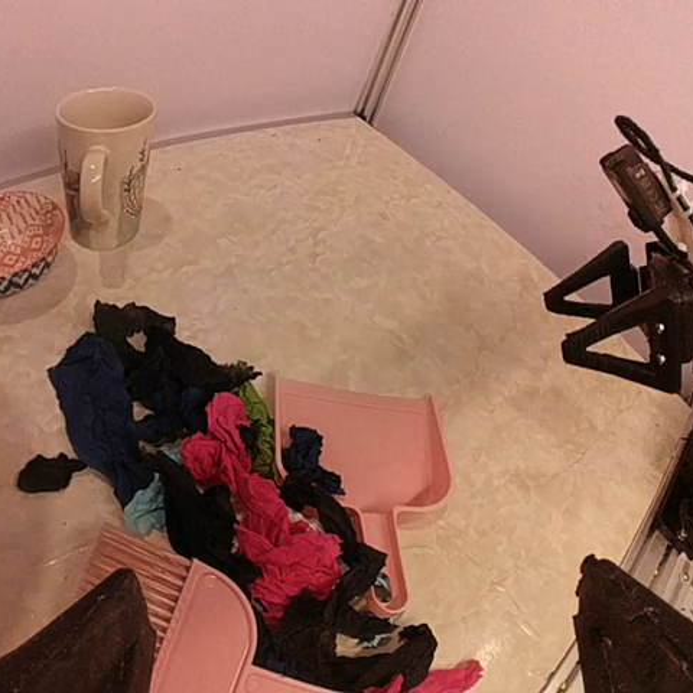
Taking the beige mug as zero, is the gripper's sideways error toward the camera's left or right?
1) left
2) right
2) right
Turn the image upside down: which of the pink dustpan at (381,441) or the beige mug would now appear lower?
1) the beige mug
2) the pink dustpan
1) the beige mug
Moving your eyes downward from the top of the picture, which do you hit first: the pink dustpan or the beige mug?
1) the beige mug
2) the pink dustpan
1) the beige mug
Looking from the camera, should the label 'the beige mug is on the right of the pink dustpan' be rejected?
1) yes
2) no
1) yes
